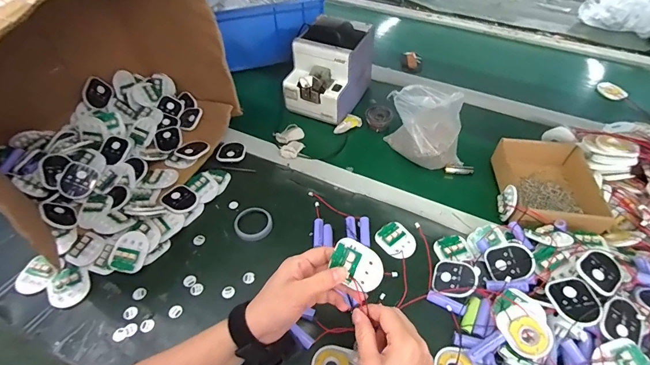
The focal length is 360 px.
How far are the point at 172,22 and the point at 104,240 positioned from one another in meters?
0.385

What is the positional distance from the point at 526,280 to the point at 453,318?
108 millimetres

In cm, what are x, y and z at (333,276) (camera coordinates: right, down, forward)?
(0.9, 9.7, 37.2)

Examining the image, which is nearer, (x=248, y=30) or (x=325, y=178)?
(x=325, y=178)

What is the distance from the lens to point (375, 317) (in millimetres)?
370

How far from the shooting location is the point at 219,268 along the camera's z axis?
52.2 centimetres

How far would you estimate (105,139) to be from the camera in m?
0.656

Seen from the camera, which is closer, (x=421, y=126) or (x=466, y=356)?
(x=466, y=356)

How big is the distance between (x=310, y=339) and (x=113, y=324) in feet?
0.848

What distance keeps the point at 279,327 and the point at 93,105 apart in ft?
1.862

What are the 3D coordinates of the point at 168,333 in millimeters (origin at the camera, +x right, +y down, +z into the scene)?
(-201, 194, 462)

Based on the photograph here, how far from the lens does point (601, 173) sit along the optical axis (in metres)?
0.570

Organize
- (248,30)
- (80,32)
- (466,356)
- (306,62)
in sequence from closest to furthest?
1. (466,356)
2. (80,32)
3. (306,62)
4. (248,30)

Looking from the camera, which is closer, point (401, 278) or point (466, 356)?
point (466, 356)

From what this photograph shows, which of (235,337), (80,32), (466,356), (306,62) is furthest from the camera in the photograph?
(306,62)

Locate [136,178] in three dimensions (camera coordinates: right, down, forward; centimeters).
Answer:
(-32.2, -0.7, 61.7)

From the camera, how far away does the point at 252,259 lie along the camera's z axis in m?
0.528

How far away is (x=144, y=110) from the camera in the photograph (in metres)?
0.705

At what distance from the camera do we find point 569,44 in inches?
36.27

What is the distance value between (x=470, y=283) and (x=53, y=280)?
57.3cm

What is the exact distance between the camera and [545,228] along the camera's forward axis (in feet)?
1.683

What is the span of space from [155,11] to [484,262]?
65.0cm

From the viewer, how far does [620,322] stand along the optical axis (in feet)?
1.370
